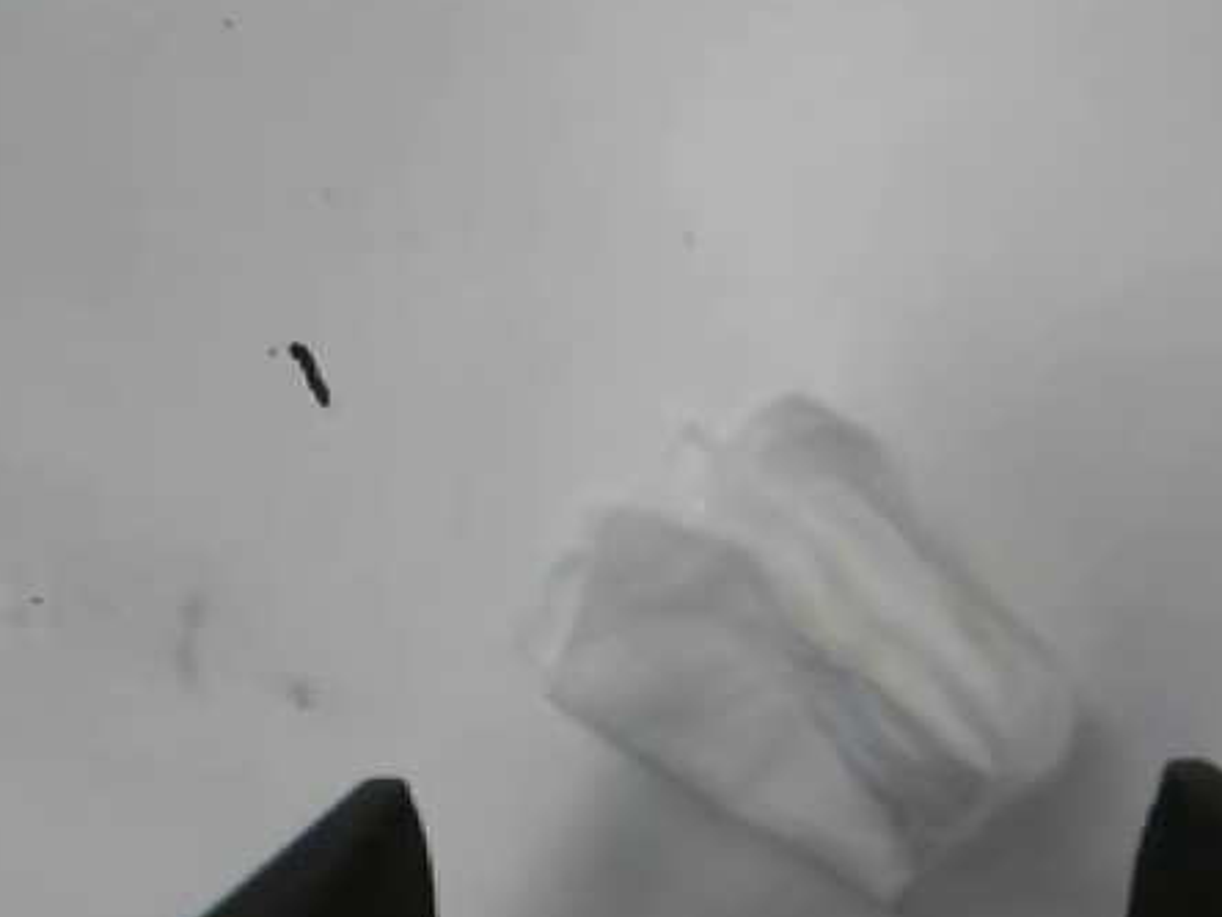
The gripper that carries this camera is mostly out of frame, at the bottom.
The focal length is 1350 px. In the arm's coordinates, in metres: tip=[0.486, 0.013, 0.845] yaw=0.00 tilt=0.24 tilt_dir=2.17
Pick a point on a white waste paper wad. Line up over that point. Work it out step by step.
White waste paper wad: at (758, 623)
Going straight down, the gripper lands at: (836, 701)
Error right in the picture ≈ -0.010 m
Error up in the picture ≈ 0.010 m
Picture right, in the arm's axes = (cos(yaw), sin(yaw)) = (cos(0.00), sin(0.00)) = (1.000, 0.000)
Picture up, in the arm's axes = (-sin(yaw), cos(yaw)) = (0.000, 1.000)
Move = error right × picture right + error up × picture up = -0.010 × (1.000, 0.000) + 0.010 × (0.000, 1.000) = (-0.010, 0.010) m
Target = tip + move = (0.486, 0.013) + (-0.010, 0.010) = (0.476, 0.023) m
Length of the move = √((-0.010)² + 0.010²) = 0.014 m
Lined up to begin with (within 0.02 m)? 0.014 < 0.02, so yes
